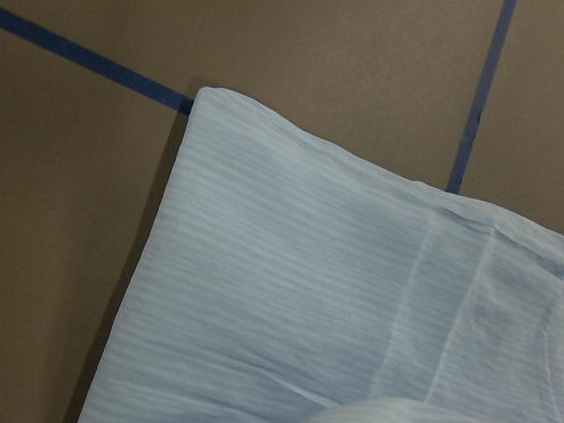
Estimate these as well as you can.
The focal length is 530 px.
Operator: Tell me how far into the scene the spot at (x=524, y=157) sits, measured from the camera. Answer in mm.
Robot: 384 mm
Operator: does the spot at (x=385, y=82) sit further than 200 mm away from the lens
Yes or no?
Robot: yes
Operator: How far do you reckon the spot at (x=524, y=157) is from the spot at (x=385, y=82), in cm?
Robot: 11.9 cm
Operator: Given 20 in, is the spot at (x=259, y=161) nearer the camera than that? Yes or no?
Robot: yes
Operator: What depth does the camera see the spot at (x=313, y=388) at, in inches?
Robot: 12.6 in
